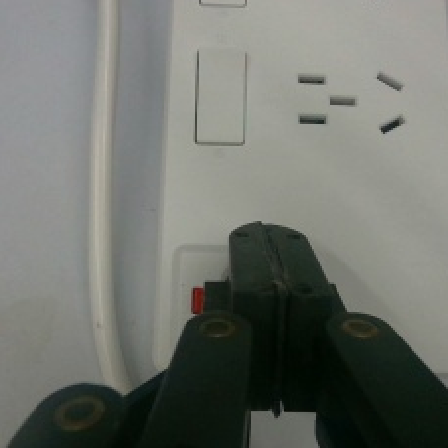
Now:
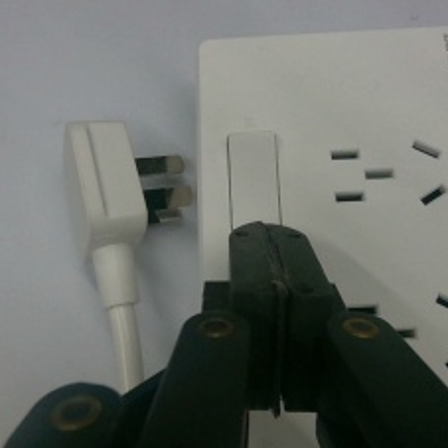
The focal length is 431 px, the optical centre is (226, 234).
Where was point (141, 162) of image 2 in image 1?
out of view
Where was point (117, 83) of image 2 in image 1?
out of view
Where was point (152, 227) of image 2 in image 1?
out of view
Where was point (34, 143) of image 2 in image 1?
out of view
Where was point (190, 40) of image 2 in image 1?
out of view
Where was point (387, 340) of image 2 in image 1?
on the gripper
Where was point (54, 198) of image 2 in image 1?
out of view
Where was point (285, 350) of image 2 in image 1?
on the gripper
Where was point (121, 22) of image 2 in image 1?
out of view
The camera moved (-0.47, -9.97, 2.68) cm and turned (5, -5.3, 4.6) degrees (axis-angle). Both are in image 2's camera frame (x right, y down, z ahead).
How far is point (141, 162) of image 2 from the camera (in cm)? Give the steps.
Same point in image 1: out of view, so can't triangulate
Estimated depth ≈ 14.0 cm
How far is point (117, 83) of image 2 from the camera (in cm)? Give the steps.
Same point in image 1: out of view, so can't triangulate
Estimated depth ≈ 16.4 cm
